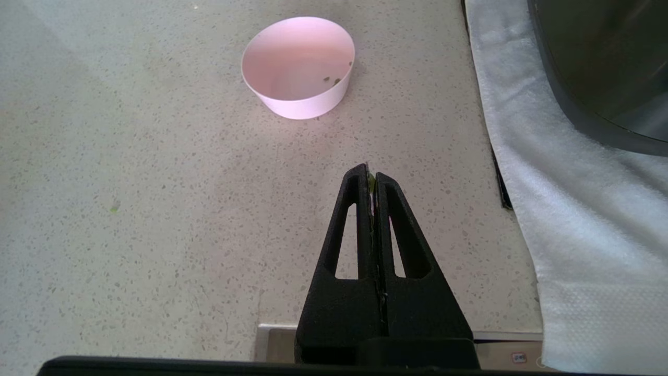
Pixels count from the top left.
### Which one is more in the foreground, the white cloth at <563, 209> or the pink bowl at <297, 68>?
The white cloth

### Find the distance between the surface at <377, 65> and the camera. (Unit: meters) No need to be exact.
0.39 meters

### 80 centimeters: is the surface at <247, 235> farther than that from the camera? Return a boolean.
False

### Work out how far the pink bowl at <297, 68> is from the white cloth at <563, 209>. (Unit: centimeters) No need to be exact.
31 centimeters

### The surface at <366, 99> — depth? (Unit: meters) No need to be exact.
0.37 meters

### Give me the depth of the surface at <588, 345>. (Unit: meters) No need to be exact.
0.24 meters

